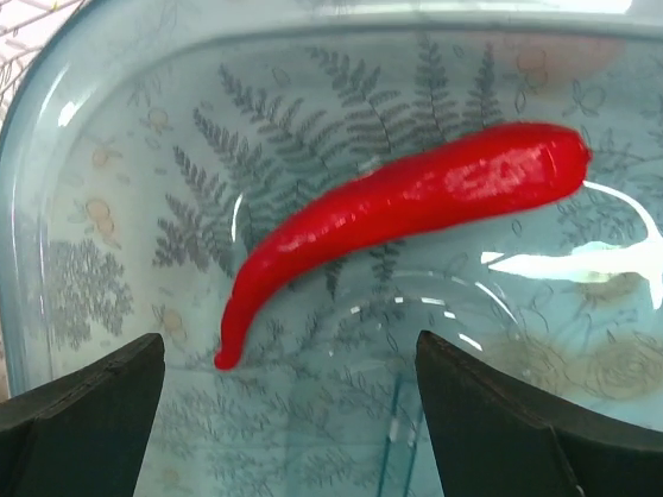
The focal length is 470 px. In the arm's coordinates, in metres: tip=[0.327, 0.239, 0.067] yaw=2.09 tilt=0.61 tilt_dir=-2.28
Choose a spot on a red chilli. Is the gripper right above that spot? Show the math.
Red chilli: at (389, 208)
Where the gripper would land: (320, 294)
Gap right in the image: about 0.028 m
Gap up in the image: about 0.041 m
Image right, in the arm's axes = (cos(yaw), sin(yaw)) = (cos(2.09), sin(2.09)) = (-0.496, 0.868)
Image up, in the arm's axes = (-sin(yaw), cos(yaw)) = (-0.868, -0.496)
Move = gap right * image right + gap up * image up = 0.028 * (-0.496, 0.868) + 0.041 * (-0.868, -0.496) = (-0.049, 0.004) m
New position = tip + move = (0.327, 0.239) + (-0.049, 0.004) = (0.278, 0.243) m
Length of the move = sqrt((-0.049)^2 + 0.004^2) = 0.049 m
Lined up (within 0.02 m)? 0.049 >= 0.02, so no
